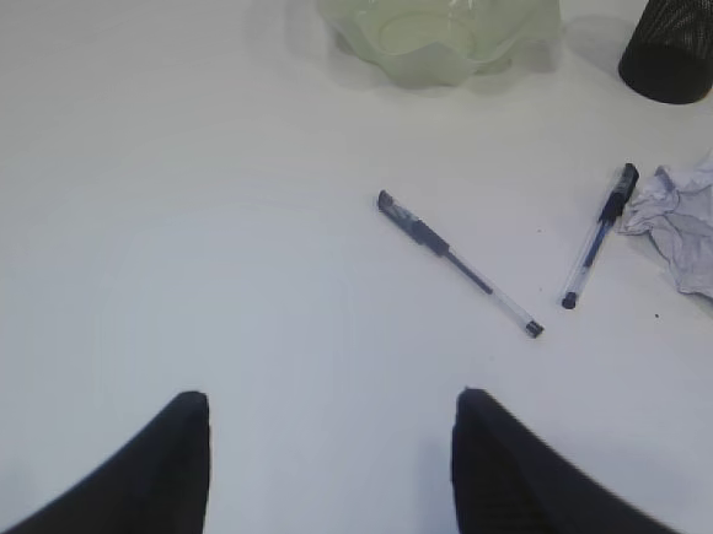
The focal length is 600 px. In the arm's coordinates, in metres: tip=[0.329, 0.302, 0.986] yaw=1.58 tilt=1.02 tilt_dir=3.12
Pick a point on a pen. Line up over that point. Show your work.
Pen: pixel (455, 262)
Going straight down, the gripper lands: below the picture
Gap right in the picture ≈ 0.099 m
Gap up in the picture ≈ 0.213 m
Picture right, in the arm's axes = (cos(yaw), sin(yaw)) = (cos(1.58), sin(1.58)) = (-0.009, 1.000)
Picture up, in the arm's axes = (-sin(yaw), cos(yaw)) = (-1.000, -0.009)
Move = gap right * picture right + gap up * picture up = 0.099 * (-0.009, 1.000) + 0.213 * (-1.000, -0.009) = (-0.214, 0.097) m
Goal = tip + move = (0.329, 0.302) + (-0.214, 0.097) = (0.115, 0.399) m
Length of the move = sqrt((-0.214)^2 + 0.097^2) = 0.235 m
Already lined up (within 0.02 m)? 0.235 >= 0.02, so no
